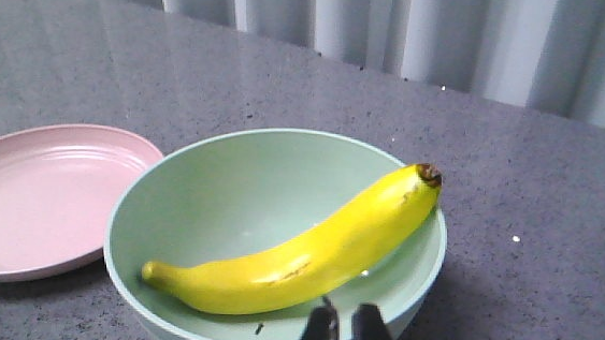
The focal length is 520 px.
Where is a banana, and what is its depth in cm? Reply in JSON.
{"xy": [283, 276], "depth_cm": 33.4}
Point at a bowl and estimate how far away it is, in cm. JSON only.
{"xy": [232, 194], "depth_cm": 38.9}
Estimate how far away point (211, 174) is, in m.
0.378
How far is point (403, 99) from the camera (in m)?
0.647
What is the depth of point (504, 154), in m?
0.555
